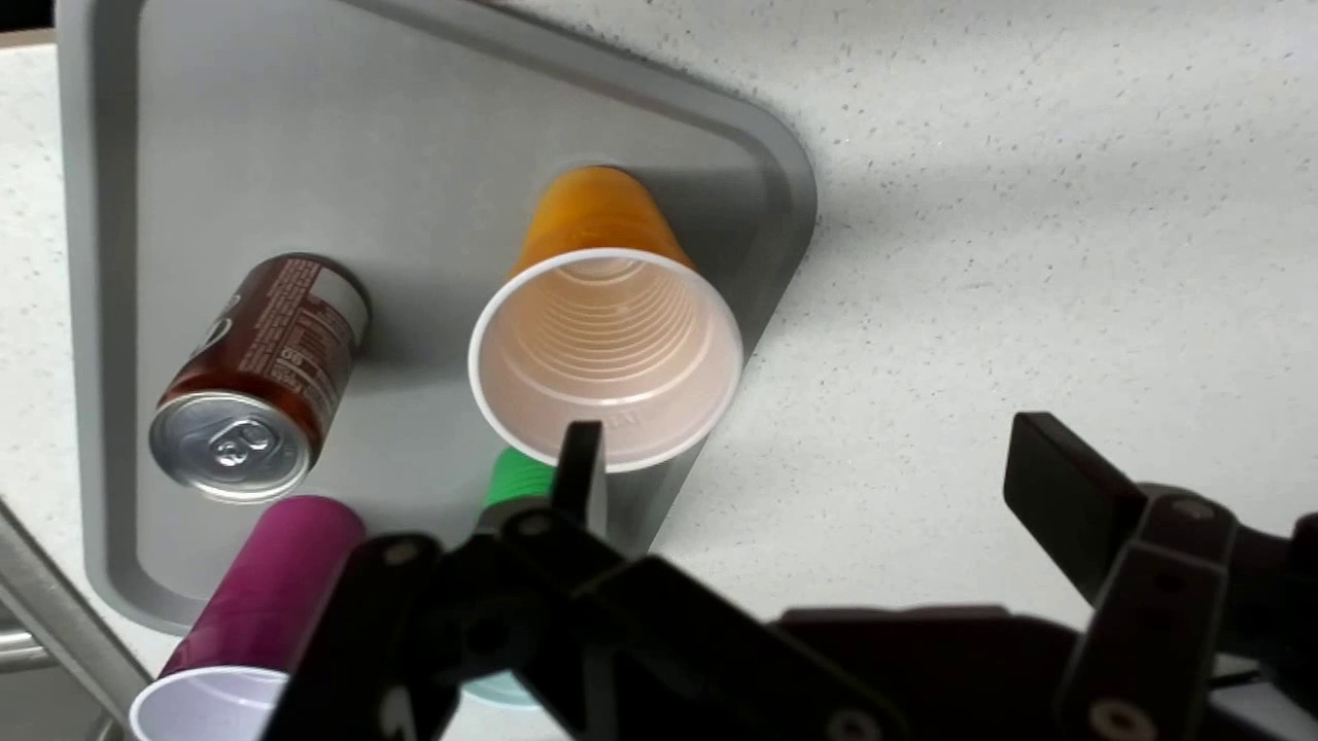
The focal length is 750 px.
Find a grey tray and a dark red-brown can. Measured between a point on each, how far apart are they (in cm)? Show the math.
Grey tray: at (412, 82), depth: about 30.7 cm
Dark red-brown can: at (278, 351), depth: about 28.3 cm
Offset across the image: about 11.8 cm
Depth offset = 30.7 - 28.3 = 2.4 cm
Distance = sqrt(offset across the image^2 + depth offset^2) = sqrt(11.8^2 + 2.4^2) = 12.0 cm
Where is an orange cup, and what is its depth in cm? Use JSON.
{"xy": [602, 212], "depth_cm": 27.3}
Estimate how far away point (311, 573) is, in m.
0.383
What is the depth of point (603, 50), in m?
0.298
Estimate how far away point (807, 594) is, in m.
0.539
